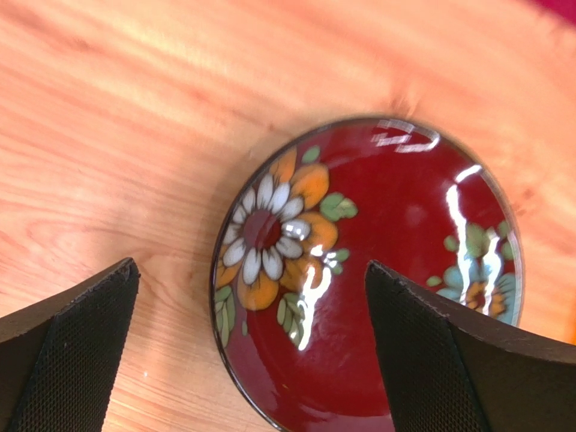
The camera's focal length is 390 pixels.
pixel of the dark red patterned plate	(335, 320)
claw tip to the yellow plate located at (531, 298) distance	Not in this picture
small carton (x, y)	Not in view
